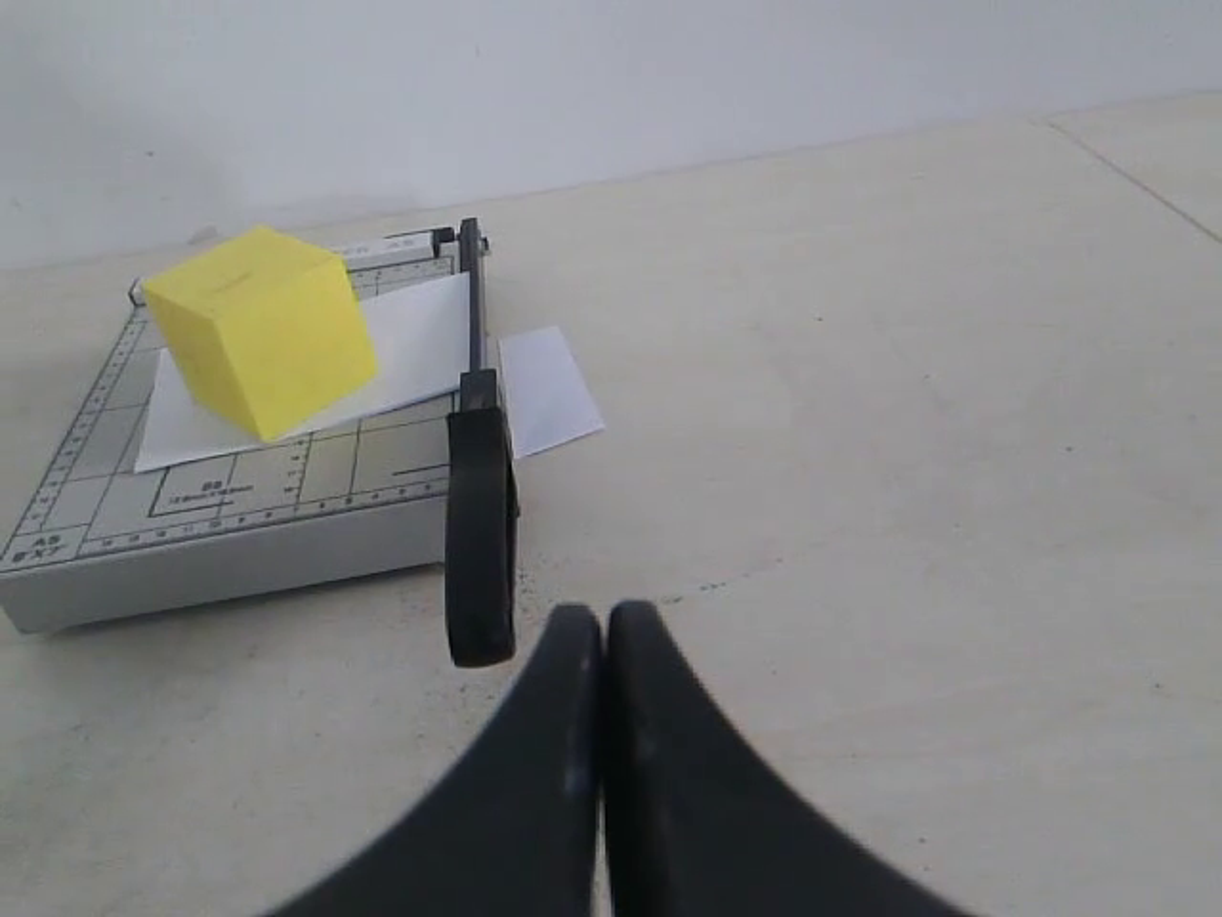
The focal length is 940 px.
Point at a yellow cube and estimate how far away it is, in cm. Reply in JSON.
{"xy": [260, 319], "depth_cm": 36.9}
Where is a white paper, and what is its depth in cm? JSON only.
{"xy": [554, 411], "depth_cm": 44.8}
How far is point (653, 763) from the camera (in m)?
0.081
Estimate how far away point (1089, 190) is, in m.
0.559
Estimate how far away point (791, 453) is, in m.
0.402
